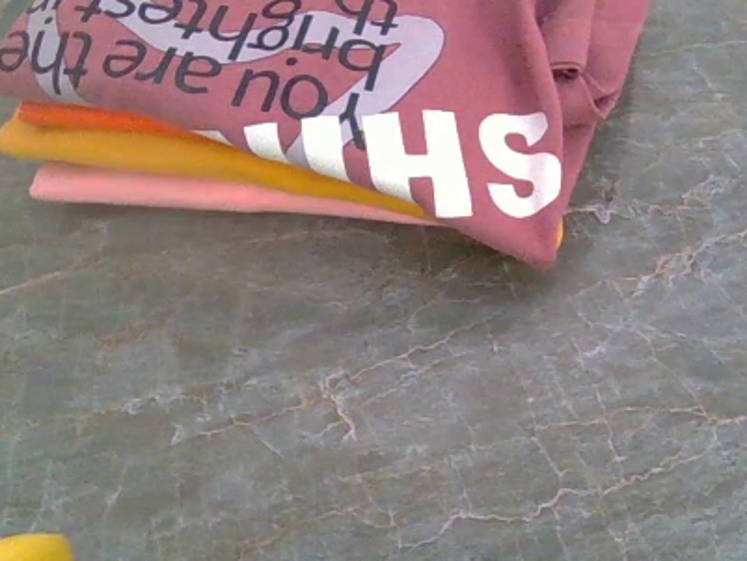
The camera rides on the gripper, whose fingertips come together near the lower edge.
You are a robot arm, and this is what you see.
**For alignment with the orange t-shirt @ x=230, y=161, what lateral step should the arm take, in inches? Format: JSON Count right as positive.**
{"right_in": -2.5}

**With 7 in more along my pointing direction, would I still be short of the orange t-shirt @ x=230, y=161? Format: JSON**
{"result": false}

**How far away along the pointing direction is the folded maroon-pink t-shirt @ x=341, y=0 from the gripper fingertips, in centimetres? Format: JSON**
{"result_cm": 16.6}

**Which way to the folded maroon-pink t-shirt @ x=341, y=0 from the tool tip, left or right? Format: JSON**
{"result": "left"}

